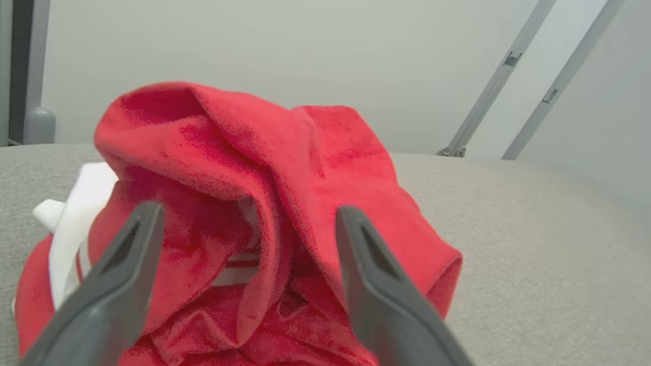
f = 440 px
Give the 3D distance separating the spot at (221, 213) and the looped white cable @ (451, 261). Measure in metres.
can't see any looped white cable
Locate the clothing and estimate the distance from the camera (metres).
(256, 296), 0.149 m
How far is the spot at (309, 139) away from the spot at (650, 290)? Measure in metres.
around 0.487 m
